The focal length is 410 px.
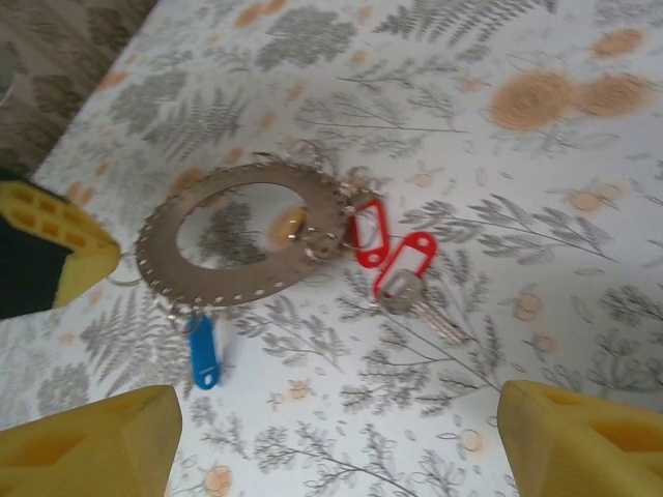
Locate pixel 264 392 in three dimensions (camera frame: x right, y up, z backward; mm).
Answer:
(-42, -87, -241)

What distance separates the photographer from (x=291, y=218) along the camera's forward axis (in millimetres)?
294

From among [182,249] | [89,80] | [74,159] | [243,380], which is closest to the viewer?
[243,380]

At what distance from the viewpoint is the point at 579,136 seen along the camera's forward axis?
219 mm

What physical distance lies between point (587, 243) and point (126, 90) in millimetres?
583

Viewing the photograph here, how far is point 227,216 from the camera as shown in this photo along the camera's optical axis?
0.329 m

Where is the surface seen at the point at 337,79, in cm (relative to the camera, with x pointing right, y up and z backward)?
(0.2, 14.3, -34.0)

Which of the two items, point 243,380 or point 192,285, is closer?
point 192,285

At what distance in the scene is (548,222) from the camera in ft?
0.677

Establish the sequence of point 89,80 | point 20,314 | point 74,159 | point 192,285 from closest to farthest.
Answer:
point 20,314 < point 192,285 < point 74,159 < point 89,80

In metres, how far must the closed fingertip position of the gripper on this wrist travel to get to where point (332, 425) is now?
0.134

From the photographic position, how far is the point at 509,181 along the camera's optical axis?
22.7 centimetres

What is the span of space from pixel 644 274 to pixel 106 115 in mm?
614

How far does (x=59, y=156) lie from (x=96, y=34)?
24.2 cm

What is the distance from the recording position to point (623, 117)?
0.695 feet

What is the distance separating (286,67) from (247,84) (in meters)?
0.048

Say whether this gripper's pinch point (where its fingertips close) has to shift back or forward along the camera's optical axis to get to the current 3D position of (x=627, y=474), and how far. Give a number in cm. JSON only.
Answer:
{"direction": "back", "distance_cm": 3.7}

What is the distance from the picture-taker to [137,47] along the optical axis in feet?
2.000

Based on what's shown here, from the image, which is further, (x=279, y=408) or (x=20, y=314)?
(x=279, y=408)

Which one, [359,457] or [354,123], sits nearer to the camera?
[359,457]

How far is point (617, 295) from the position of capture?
178mm

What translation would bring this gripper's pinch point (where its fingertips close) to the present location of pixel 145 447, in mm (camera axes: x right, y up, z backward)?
(-38, -3, 16)

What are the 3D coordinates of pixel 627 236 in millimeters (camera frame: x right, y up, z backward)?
(136, 5, -186)

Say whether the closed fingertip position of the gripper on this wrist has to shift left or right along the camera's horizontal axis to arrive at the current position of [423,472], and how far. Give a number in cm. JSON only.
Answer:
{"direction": "right", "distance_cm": 3.9}

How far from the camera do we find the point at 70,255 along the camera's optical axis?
7.42 inches

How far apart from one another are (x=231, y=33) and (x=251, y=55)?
0.243 feet

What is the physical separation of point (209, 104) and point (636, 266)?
0.396 metres
